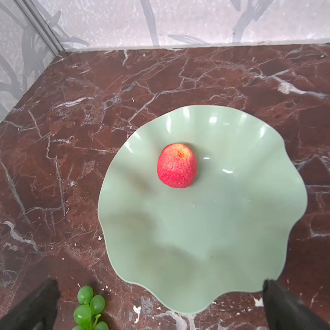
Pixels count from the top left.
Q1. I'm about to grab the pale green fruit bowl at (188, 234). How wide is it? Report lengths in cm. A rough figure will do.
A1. 21 centimetres

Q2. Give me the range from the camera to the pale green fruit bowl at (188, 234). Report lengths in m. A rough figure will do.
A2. 0.26 metres

